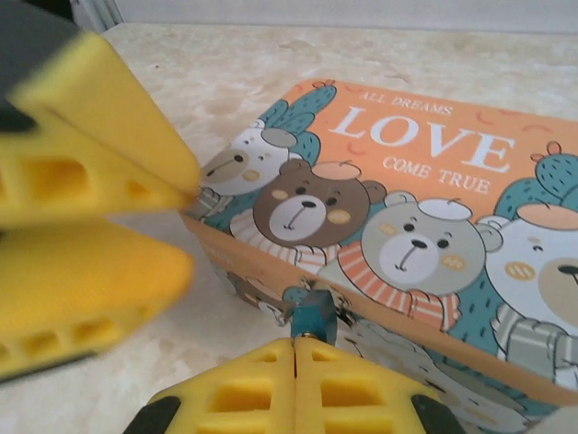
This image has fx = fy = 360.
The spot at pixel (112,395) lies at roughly 18.5 cm from the camera.
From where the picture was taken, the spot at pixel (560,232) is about 12.5 cm away.
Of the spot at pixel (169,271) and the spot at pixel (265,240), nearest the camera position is the spot at pixel (169,271).
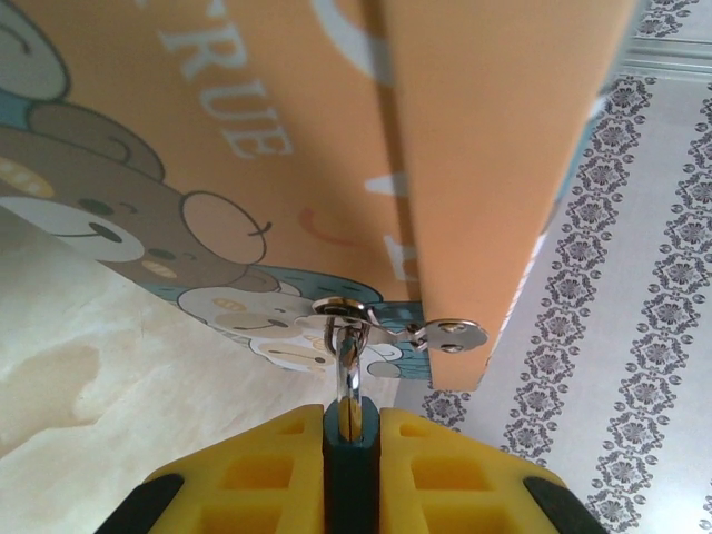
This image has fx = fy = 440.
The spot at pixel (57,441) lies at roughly 11.9 cm from the camera.
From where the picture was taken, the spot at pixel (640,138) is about 64.4 cm away.
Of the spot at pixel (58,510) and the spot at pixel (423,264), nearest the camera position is the spot at pixel (423,264).
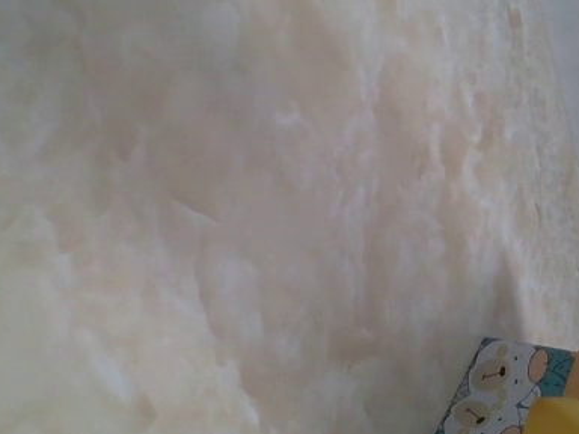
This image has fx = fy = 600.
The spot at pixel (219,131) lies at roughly 21.1 cm from the camera.
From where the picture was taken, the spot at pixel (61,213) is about 16.3 cm away.
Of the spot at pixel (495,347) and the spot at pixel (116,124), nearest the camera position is the spot at pixel (116,124).
